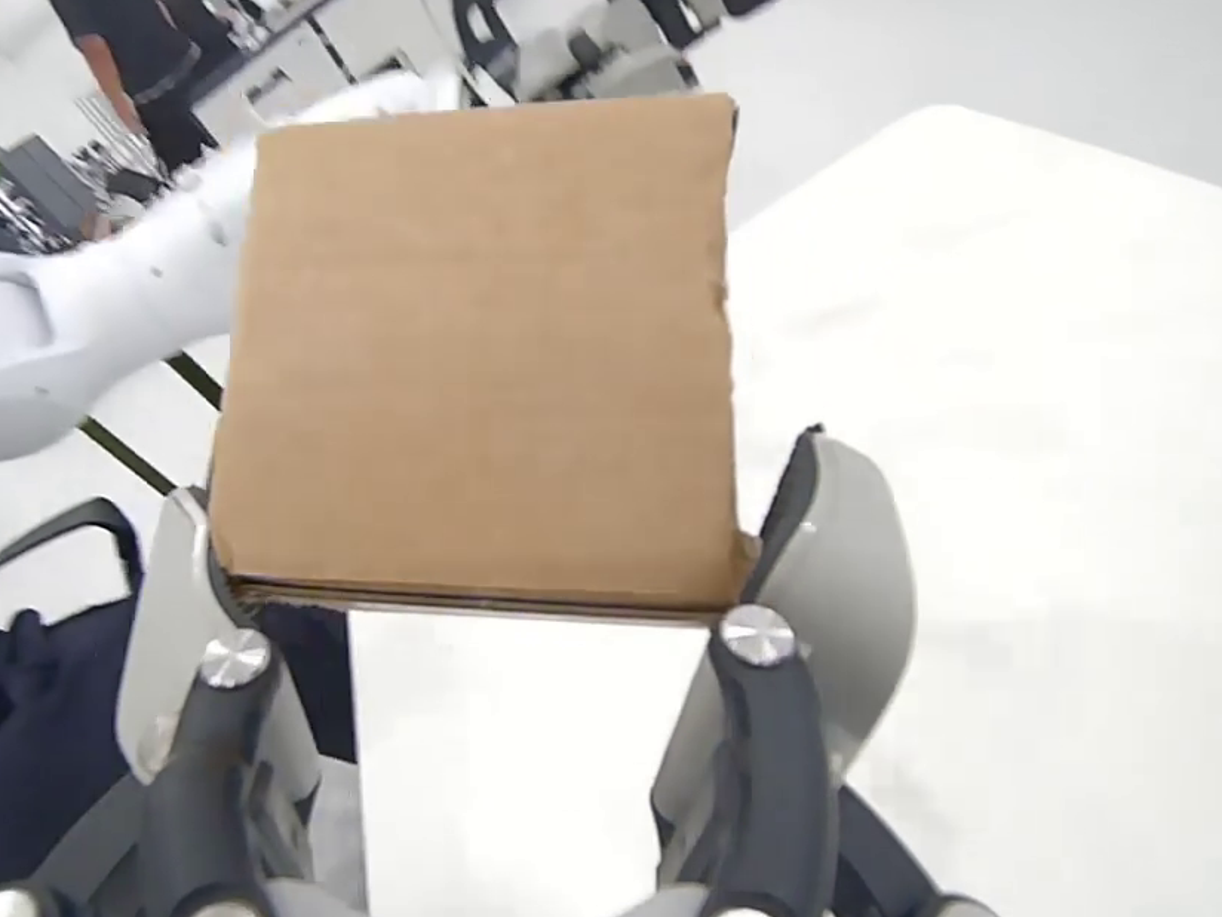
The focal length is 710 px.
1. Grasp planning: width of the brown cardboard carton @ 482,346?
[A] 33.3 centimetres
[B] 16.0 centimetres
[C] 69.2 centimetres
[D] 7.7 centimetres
D
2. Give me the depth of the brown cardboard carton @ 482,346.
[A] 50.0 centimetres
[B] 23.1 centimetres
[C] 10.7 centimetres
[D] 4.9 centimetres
C
